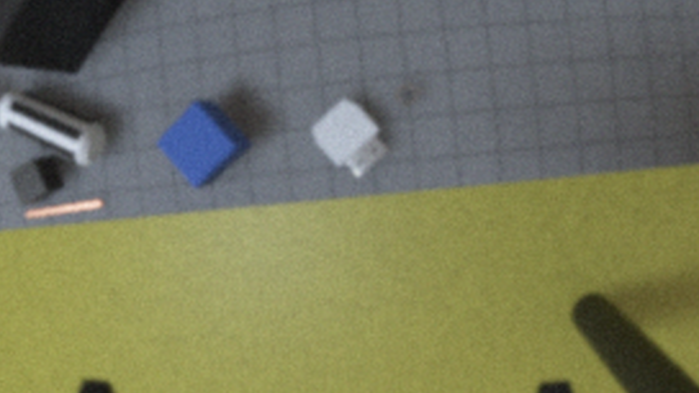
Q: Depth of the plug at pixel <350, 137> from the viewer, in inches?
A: 10.5 in.
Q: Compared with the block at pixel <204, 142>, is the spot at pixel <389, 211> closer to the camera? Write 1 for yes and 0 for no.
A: 0
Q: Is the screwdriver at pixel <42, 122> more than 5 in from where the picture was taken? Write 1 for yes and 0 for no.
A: 1
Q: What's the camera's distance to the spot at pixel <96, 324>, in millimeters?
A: 1247 mm.
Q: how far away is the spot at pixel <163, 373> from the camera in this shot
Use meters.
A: 1.242 m.
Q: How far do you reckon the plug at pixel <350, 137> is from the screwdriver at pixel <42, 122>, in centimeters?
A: 15.6 cm.
